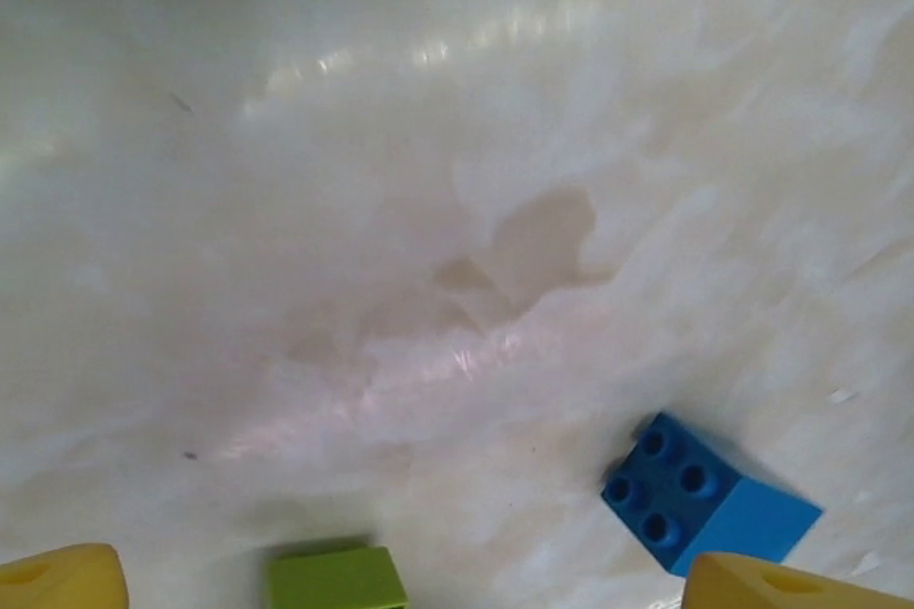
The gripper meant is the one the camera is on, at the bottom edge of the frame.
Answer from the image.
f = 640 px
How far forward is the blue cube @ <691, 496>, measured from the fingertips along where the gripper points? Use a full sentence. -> Along where the gripper points, the separation between its tips and the blue cube @ <691, 496> is 5.7cm.
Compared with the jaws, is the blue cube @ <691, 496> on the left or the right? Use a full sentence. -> The blue cube @ <691, 496> lies to the gripper's right.
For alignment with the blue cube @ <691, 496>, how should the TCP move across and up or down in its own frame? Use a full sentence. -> Aligning the claw with the blue cube @ <691, 496> in the gripper's frame takes 7.2cm right and 3.1cm down.
